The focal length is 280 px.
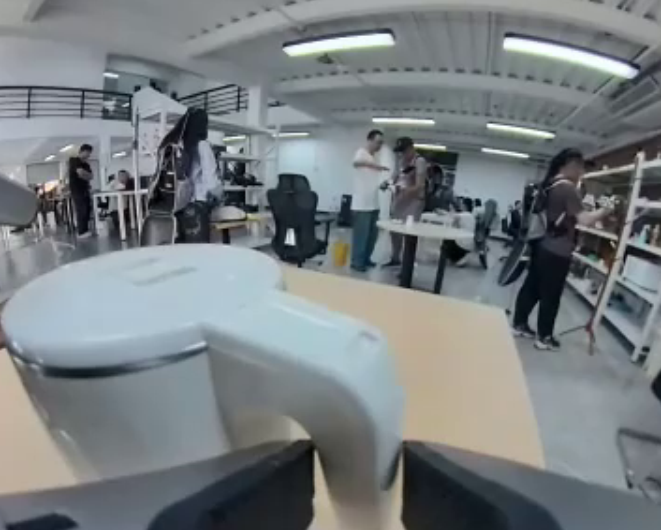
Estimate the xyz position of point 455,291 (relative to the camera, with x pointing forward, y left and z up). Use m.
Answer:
(3.147, -1.491, -0.294)

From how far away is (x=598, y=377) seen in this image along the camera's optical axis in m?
1.49

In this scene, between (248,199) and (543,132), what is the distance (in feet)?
17.06

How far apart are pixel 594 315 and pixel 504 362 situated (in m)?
2.46

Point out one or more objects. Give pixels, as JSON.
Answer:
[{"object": "kettle", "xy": [124, 349]}]

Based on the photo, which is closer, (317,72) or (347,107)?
(317,72)

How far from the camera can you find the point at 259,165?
4.43 metres

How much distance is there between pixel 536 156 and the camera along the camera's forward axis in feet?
14.12

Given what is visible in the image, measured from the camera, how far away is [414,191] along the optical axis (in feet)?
9.96

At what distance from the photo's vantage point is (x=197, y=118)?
187.4 cm

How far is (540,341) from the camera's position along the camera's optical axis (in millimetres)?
1962

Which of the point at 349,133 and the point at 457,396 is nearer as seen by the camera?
the point at 457,396

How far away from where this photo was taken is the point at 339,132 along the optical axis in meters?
5.25

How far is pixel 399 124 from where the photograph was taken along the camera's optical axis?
5.04 meters

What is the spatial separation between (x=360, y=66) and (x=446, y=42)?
54.61 inches

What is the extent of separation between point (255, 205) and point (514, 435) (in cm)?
477.8

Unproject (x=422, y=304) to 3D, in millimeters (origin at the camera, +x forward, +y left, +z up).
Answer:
(781, -265, -112)

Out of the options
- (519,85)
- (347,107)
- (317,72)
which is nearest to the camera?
(519,85)
